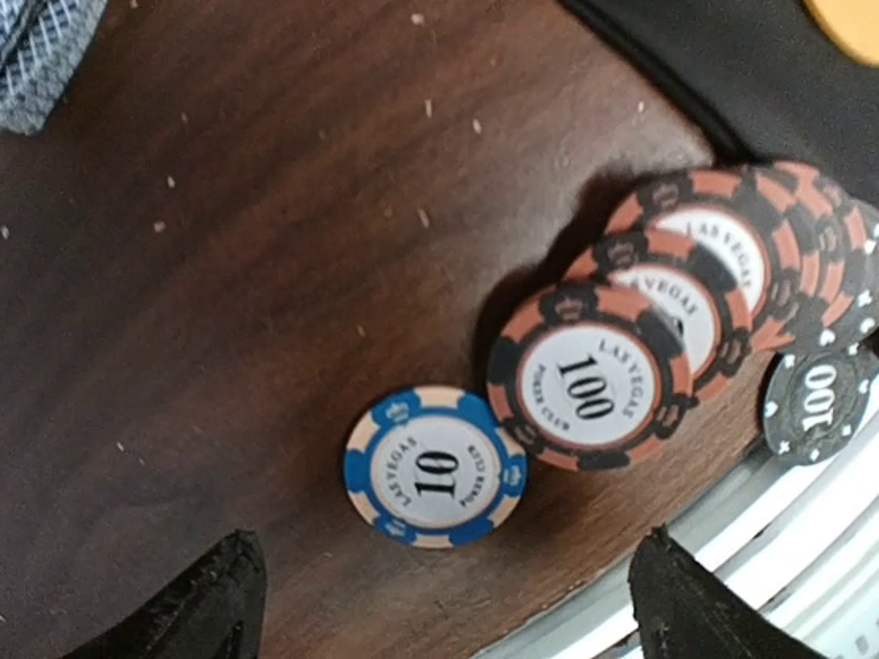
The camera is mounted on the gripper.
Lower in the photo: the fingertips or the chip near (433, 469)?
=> the fingertips
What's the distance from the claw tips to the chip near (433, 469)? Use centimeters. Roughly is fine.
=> 2 cm
